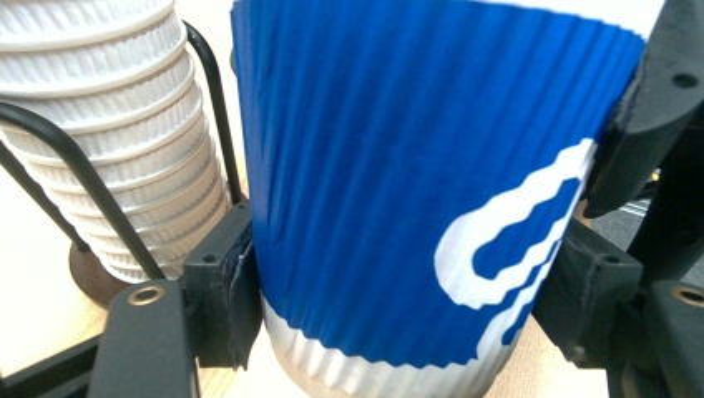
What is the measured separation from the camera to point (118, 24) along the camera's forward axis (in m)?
0.115

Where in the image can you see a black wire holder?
(83, 174)

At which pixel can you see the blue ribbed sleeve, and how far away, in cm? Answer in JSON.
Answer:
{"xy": [397, 166], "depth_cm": 4.7}

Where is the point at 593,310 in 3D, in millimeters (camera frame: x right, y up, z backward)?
(47, -22, -69)

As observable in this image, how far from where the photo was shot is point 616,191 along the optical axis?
70mm

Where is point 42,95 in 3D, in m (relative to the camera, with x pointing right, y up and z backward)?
(-0.099, 0.033, -0.114)

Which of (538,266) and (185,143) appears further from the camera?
(185,143)

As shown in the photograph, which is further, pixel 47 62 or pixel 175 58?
pixel 175 58

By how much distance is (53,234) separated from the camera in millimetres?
231

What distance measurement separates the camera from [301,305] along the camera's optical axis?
0.211 ft

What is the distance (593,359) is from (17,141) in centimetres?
19.0

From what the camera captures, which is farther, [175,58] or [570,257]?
[175,58]

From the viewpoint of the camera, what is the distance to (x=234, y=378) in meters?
0.180

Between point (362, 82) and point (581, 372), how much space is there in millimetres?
221

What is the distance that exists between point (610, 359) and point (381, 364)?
0.154ft

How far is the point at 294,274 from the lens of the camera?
0.062m

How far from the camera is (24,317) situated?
0.194 metres

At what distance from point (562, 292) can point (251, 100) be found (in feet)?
0.241

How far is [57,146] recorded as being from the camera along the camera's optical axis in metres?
0.119
